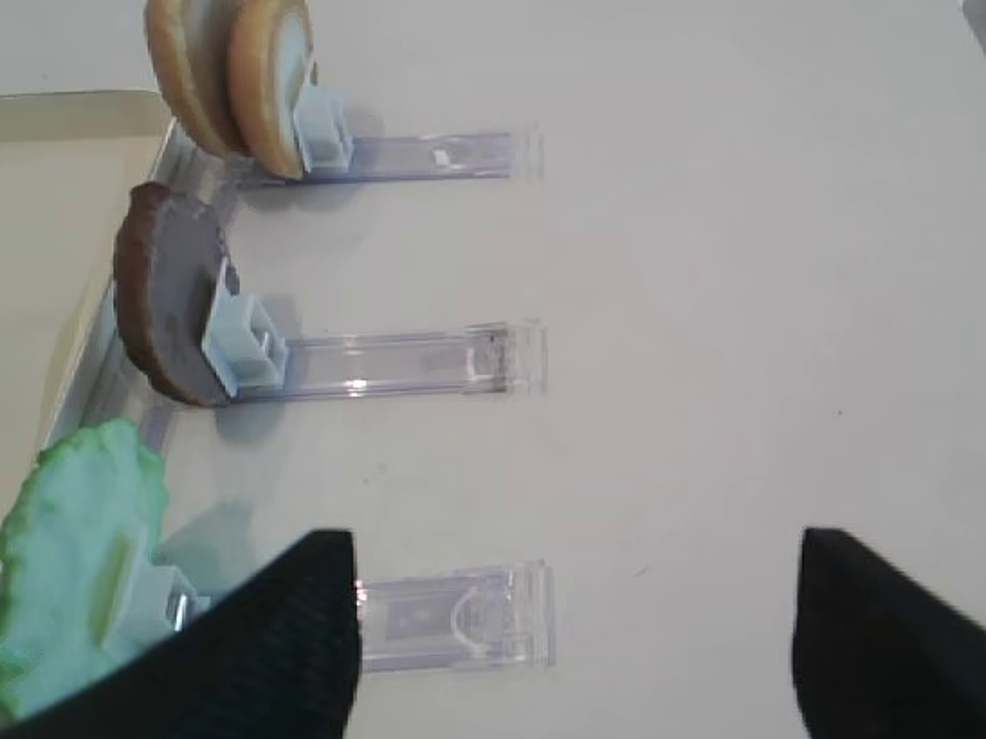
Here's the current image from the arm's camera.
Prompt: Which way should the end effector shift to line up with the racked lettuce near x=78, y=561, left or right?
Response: left

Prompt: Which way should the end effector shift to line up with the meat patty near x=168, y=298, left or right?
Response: left

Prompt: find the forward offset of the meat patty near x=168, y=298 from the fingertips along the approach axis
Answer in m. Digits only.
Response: 0.228

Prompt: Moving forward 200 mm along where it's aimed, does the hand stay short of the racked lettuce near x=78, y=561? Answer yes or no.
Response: No

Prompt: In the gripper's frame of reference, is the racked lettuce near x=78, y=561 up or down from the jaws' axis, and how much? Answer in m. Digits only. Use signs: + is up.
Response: -0.076

